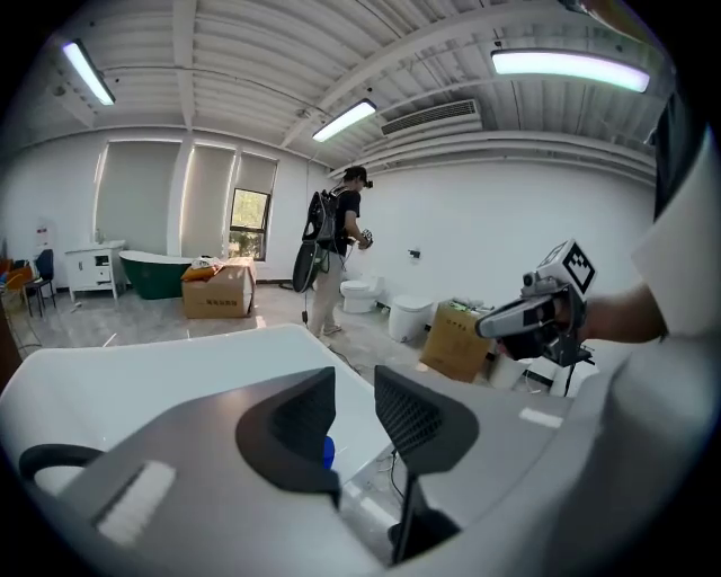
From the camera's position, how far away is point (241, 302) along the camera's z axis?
1.761 metres

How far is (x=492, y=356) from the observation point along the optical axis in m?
1.822

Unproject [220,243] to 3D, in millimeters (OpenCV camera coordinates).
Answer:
(-2615, -801, 2649)

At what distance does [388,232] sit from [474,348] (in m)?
2.394

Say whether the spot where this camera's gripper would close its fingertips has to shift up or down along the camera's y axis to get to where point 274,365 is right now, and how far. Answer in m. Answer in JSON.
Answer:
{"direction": "down", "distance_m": 0.329}

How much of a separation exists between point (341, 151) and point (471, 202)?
2697mm

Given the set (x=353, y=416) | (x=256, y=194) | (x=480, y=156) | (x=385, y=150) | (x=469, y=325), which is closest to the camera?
(x=353, y=416)

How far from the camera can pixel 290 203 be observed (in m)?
3.340

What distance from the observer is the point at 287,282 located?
147.46 inches

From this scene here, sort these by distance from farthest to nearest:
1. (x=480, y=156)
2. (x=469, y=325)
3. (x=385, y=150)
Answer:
(x=385, y=150) → (x=480, y=156) → (x=469, y=325)

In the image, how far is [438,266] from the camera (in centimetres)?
242.7

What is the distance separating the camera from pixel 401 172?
274.5cm

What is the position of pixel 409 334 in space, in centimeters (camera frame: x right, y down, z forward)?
(64.7, 60.9, 205.6)

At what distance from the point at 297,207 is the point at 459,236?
323.9 centimetres

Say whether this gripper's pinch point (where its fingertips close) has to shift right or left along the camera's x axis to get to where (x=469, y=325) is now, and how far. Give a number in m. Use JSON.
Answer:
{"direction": "right", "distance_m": 0.979}

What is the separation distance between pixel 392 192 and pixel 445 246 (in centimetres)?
146.7

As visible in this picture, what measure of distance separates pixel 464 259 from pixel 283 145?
147.39 inches

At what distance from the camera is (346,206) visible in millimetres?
1295

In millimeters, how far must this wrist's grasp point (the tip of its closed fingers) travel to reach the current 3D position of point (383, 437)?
492

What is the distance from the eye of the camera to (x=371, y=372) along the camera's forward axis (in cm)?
145.7

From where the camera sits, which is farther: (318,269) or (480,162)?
(480,162)

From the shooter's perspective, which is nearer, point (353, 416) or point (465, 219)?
point (353, 416)

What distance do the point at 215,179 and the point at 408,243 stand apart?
3.700m

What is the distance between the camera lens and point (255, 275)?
2060mm

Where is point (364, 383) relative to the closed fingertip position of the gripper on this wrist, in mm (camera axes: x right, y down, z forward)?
(14, 302, 456)

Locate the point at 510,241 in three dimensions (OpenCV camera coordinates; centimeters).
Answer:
(195.0, -56.9, 170.3)

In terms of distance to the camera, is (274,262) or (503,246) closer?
(503,246)
